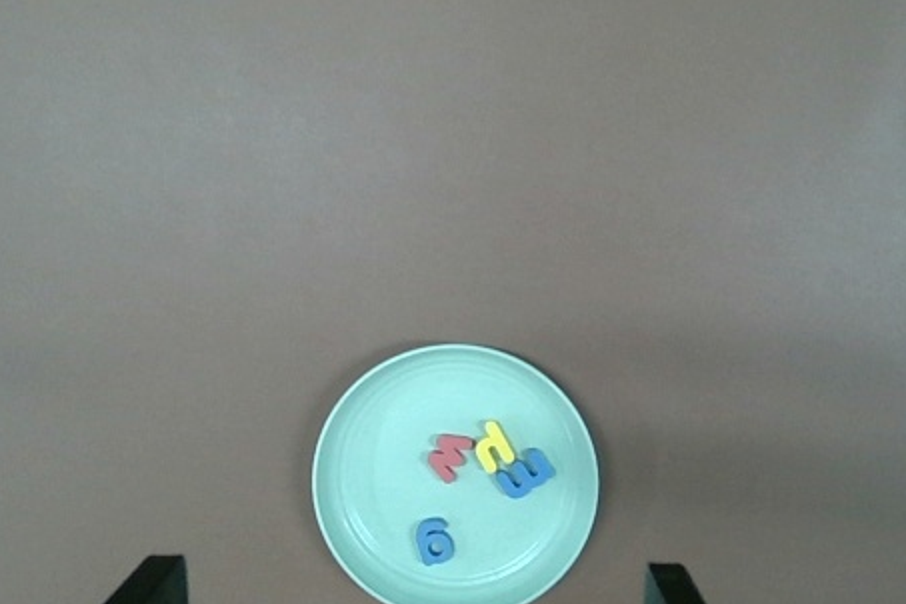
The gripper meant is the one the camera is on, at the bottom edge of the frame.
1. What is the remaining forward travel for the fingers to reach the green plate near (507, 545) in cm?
Measured along the approach axis, the fingertips are short of the green plate by 39.0cm.
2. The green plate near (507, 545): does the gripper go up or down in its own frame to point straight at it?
In the gripper's own frame, pointing straight at the green plate near (507, 545) requires the gripper to move down.
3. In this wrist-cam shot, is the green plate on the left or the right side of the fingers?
The green plate lies to the gripper's right.
